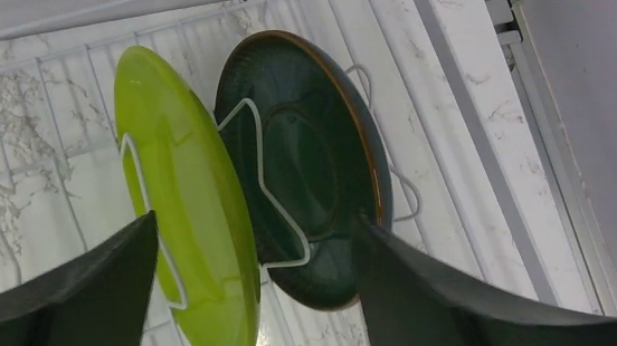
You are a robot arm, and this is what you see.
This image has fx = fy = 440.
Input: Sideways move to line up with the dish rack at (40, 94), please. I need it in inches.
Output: Left: 5.4 inches
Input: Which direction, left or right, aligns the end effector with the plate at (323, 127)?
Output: Right
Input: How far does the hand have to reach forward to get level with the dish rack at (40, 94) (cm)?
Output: 13.4 centimeters
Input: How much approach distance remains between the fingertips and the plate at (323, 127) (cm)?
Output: 4.7 centimeters
